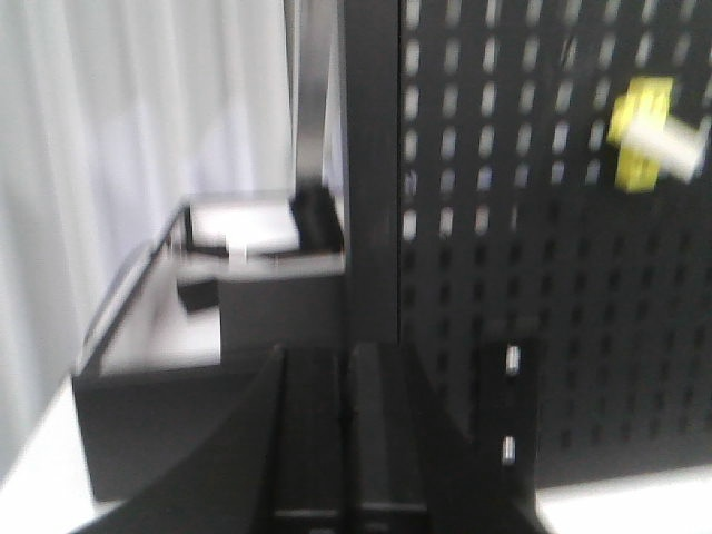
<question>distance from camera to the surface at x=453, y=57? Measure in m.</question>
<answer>Depth: 0.211 metres.</answer>
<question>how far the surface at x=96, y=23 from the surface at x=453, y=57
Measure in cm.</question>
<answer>Around 82.1 centimetres.</answer>
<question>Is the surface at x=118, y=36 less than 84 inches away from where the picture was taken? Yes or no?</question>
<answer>Yes</answer>
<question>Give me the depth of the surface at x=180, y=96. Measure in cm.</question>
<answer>The camera is 91.5 centimetres from the surface at x=180, y=96.</answer>
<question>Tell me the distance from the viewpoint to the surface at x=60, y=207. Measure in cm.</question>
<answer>Around 93.0 centimetres.</answer>
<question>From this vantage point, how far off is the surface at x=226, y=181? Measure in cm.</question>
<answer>The depth is 97.6 centimetres.</answer>
